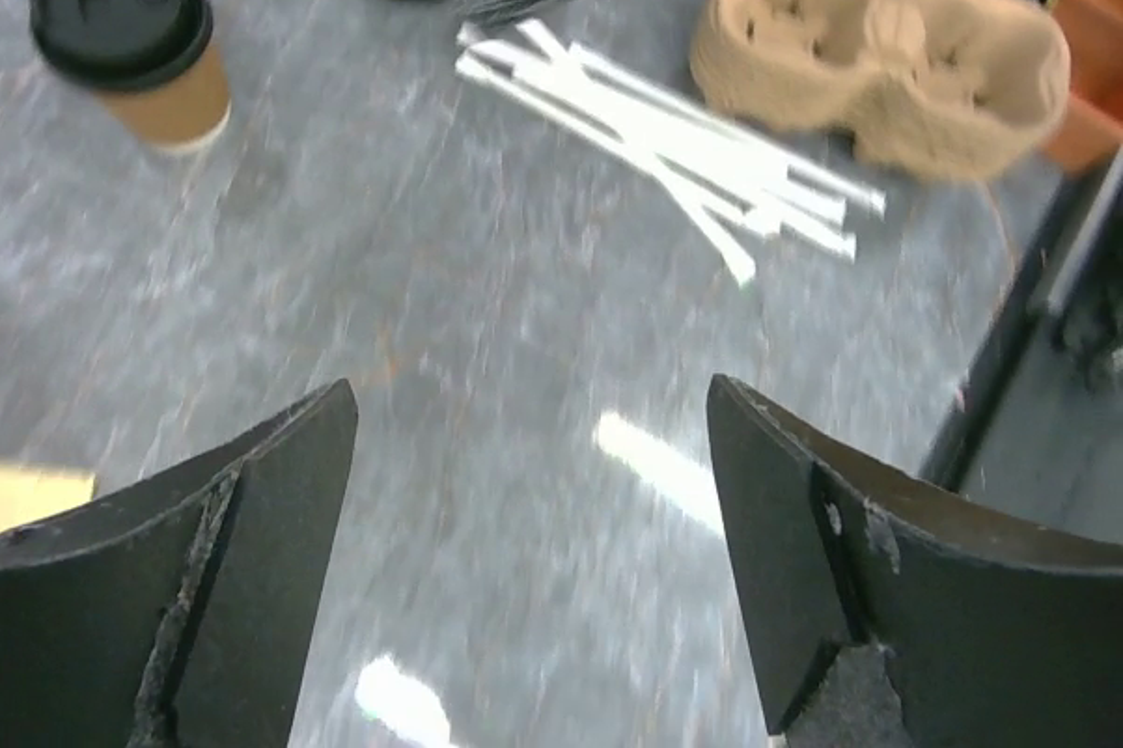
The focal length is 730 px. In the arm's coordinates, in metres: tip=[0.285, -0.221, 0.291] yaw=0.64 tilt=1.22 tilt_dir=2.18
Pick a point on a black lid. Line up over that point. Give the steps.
Black lid: pixel (118, 12)
Spot straight below the gripper: (502, 502)
Offset right in the picture ≈ -0.200 m
Offset up in the picture ≈ 0.232 m
Picture right, in the arm's axes = (cos(yaw), sin(yaw)) = (cos(0.64), sin(0.64)) = (0.802, 0.597)
Picture up, in the arm's axes = (-sin(yaw), cos(yaw)) = (-0.597, 0.802)
Move = offset right * picture right + offset up * picture up = -0.200 * (0.802, 0.597) + 0.232 * (-0.597, 0.802) = (-0.299, 0.067) m
New position = tip + move = (0.285, -0.221) + (-0.299, 0.067) = (-0.014, -0.154) m
Distance to move = sqrt((-0.299)^2 + 0.067^2) = 0.306 m
Lined up before the move (within 0.02 m)? 0.306 >= 0.02, so no
